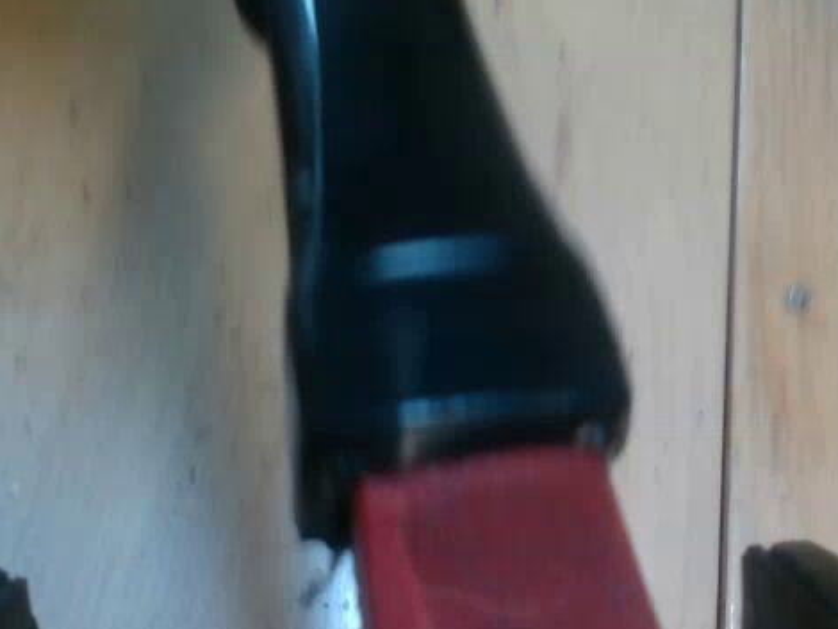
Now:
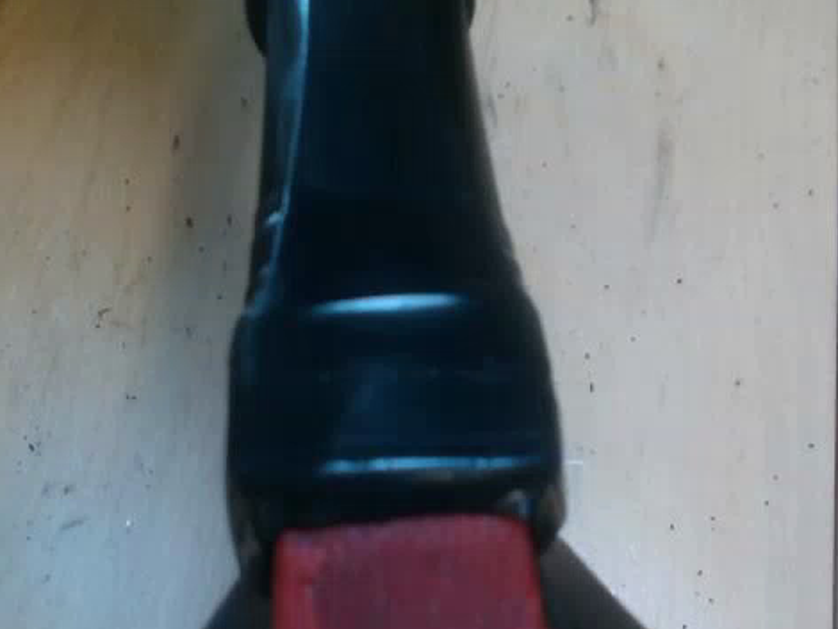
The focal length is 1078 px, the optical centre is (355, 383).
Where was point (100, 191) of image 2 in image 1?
out of view
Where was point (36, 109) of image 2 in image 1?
out of view
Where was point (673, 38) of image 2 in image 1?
[572, 25]
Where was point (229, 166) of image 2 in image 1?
[129, 135]
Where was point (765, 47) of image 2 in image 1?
[661, 36]
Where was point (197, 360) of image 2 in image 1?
[91, 327]
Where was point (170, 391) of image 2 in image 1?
[62, 356]
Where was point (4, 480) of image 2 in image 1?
out of view
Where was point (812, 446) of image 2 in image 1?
[701, 417]
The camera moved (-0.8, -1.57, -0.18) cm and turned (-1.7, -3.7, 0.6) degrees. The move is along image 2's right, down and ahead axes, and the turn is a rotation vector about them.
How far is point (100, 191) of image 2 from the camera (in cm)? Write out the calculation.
In image 1: out of view, so can't triangulate
Estimated depth ≈ 28.8 cm
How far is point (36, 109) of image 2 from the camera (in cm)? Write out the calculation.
In image 1: out of view, so can't triangulate
Estimated depth ≈ 29.7 cm
